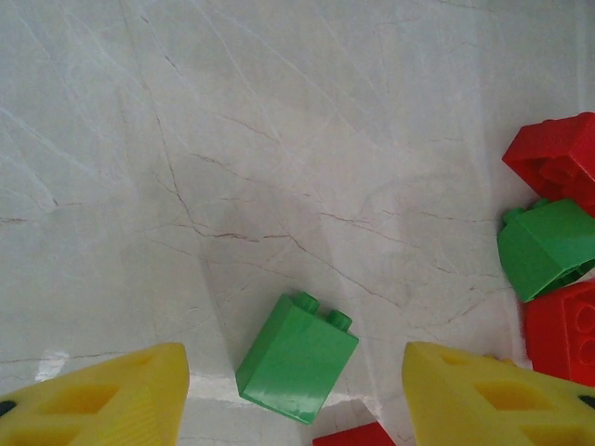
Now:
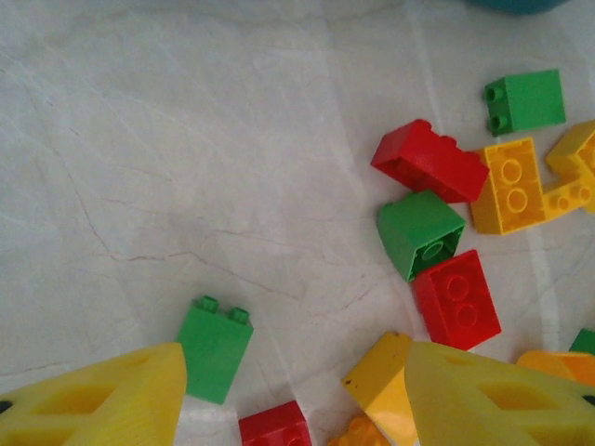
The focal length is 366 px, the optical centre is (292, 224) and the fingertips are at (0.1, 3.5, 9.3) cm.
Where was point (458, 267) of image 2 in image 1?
[590, 295]
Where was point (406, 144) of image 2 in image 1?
[577, 140]
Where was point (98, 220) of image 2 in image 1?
[184, 181]
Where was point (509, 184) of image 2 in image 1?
out of view
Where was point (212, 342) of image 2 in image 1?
[306, 348]
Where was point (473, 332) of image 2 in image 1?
[590, 370]
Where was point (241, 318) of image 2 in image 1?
[342, 324]
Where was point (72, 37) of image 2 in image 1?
out of view
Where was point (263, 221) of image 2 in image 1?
[377, 209]
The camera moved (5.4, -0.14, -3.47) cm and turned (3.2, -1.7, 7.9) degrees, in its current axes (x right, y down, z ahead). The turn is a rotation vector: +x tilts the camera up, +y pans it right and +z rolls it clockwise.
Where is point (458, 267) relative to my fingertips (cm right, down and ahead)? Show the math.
In image 1: (590, 295)
Lens distortion: small
Without the rotation = (590, 295) rotated by (-3.2, 1.7, -7.9) degrees = (620, 274)
Shift in x = 620 - 458 = 162 px
Pixels from centre = 620 - 292 = 328 px
Depth = (focal length * move right - pixels from centre * move ahead) / shift = (366 * 5.4 - 328 * (-3.47)) / 162 = (1976.4 - (-1138.16)) / 162 = 3114.56 / 162 = 19.2 cm
Right of the camera = (x - centre x) * depth / focal length = (458 - 292) * 19.2 / 366 = 8.7 cm
Down from the camera = (y - centre y) * depth / focal length = (267 - 224) * 19.2 / 366 = 2.3 cm
From the fingertips = (right, down, depth) - fingertips = (8.7, 2.3, 19.2) - (0.1, 3.5, 9.3) = (8.6, -1.2, 9.9) cm
Is that point where the fingertips would close? no
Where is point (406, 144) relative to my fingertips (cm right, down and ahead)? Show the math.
In image 1: (577, 140)
Lens distortion: small
Without the rotation = (577, 140) rotated by (-3.2, 1.7, -7.9) degrees = (577, 120)
Shift in x = 577 - 406 = 171 px
Pixels from centre = 577 - 292 = 285 px
Depth = (focal length * move right - pixels from centre * move ahead) / shift = (366 * 5.4 - 285 * (-3.47)) / 171 = (1976.4 - (-988.95)) / 171 = 2965.35 / 171 = 17.3 cm
Right of the camera = (x - centre x) * depth / focal length = (406 - 292) * 17.3 / 366 = 5.4 cm
Down from the camera = (y - centre y) * depth / focal length = (144 - 224) * 17.3 / 366 = -3.8 cm
From the fingertips = (right, down, depth) - fingertips = (5.4, -3.8, 17.3) - (0.1, 3.5, 9.3) = (5.3, -7.3, 8.0) cm
Is that point where the fingertips would close? no
